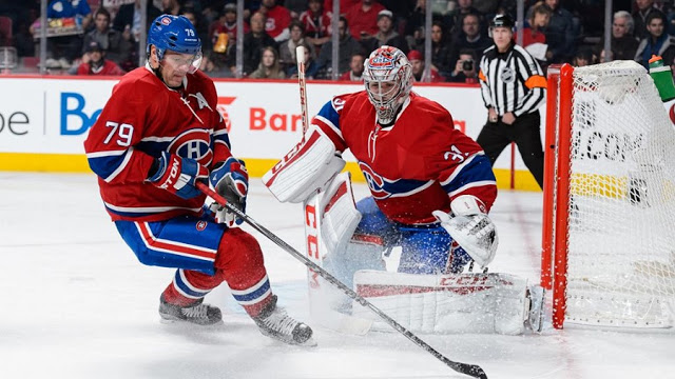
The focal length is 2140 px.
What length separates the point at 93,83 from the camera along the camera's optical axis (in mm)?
14138

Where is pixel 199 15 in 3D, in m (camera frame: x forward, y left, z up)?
(14.31, 0.92, 1.17)

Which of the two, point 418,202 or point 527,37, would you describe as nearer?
point 418,202

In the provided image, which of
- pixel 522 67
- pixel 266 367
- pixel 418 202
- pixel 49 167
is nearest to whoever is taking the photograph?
pixel 266 367

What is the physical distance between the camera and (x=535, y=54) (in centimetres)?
1336

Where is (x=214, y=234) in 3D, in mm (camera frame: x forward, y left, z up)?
(5818, 334, -122)

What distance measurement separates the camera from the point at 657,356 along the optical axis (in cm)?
589

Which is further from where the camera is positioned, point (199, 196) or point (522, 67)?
point (522, 67)

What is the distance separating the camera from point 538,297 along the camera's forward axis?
20.8 feet

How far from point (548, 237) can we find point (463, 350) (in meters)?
1.24

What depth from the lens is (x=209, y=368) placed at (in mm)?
5490

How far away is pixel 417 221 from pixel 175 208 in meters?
0.92

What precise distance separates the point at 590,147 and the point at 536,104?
4672 mm

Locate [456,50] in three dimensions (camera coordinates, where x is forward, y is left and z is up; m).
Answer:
(13.57, -0.75, 0.89)

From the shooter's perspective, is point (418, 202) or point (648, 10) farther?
point (648, 10)

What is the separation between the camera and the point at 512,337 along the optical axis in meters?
6.23

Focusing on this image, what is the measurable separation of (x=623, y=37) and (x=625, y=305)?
6.62 metres

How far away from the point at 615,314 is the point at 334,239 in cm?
89

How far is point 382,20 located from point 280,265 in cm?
568

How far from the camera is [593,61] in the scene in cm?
1306

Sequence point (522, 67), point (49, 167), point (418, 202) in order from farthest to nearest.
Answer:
point (49, 167) → point (522, 67) → point (418, 202)

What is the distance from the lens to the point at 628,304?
6623 millimetres

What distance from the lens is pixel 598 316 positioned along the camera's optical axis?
6501 mm
